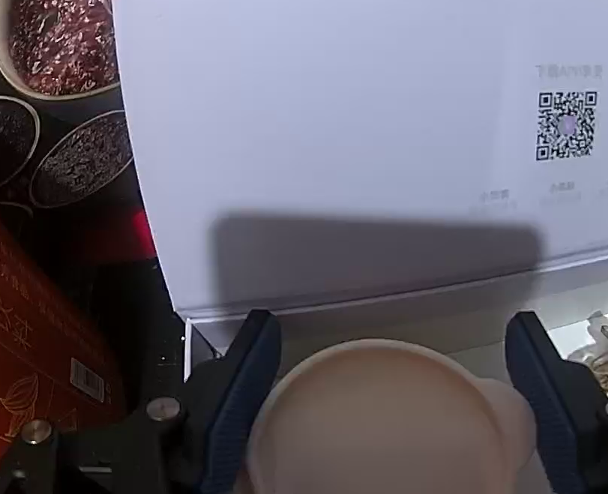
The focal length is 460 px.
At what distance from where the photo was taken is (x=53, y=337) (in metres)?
0.127

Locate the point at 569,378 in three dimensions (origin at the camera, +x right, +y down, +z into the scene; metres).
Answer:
(0.053, 0.029, 0.080)

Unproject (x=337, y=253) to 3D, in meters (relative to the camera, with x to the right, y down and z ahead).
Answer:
(0.009, 0.002, 0.120)

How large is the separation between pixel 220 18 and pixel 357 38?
32 mm

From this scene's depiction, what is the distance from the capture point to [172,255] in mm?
120

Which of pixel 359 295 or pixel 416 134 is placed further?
pixel 359 295

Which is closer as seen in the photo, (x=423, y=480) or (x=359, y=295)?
(x=423, y=480)

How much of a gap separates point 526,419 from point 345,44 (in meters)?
0.092

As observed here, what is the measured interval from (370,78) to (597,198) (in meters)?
0.077

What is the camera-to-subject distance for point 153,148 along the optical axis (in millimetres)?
107

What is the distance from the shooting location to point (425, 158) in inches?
4.26

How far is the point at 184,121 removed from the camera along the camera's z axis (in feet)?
0.341

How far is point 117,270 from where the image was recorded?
213 mm

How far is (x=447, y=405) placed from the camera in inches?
3.60

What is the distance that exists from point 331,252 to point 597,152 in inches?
3.14

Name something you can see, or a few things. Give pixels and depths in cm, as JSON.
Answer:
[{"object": "box lid", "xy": [447, 15], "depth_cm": 9.2}, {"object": "pale lid", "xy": [387, 472], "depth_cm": 8.6}]

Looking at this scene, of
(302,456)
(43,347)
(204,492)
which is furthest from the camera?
(43,347)

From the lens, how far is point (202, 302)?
0.418 ft
